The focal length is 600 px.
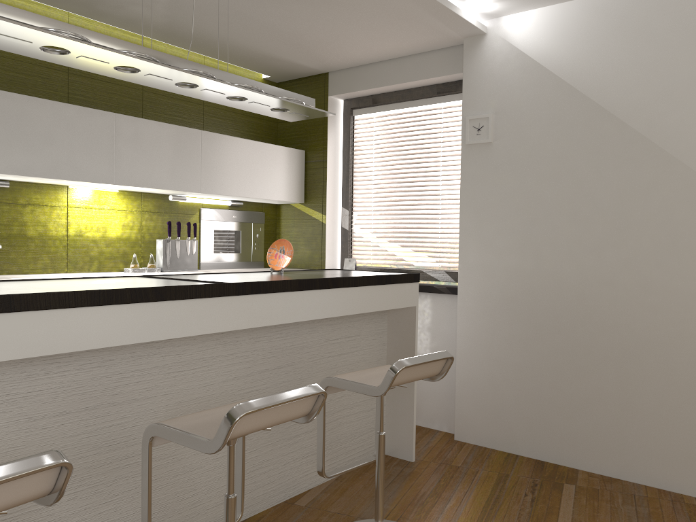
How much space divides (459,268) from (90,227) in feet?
7.92

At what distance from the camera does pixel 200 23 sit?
3.78m

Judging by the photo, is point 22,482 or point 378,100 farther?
point 378,100

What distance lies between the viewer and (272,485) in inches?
117

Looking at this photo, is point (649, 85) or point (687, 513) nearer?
point (687, 513)

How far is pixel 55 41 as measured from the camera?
210cm

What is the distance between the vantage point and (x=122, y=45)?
2.34 metres

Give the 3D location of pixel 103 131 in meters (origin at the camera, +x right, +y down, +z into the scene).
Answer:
(-1.45, -0.77, 3.57)

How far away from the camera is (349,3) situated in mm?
3428

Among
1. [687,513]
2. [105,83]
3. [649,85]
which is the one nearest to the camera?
[687,513]

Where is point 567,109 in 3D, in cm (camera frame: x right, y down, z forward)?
(130, -89, 356)

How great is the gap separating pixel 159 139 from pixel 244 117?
114 cm

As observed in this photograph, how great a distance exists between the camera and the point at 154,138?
3841mm

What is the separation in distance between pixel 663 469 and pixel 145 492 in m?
2.75

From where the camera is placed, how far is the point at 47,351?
1869 millimetres

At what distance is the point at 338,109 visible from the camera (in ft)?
16.2

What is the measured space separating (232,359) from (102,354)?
25.3 inches

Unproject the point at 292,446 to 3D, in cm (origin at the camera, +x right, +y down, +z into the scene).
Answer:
(-28, 95, 307)

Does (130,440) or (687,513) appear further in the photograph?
(687,513)

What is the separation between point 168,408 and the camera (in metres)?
2.47

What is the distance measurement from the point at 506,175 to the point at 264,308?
196cm

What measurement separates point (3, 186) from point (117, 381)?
1798mm

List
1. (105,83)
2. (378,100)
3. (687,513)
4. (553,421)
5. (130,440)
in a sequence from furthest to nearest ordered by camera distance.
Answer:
(378,100), (105,83), (553,421), (687,513), (130,440)
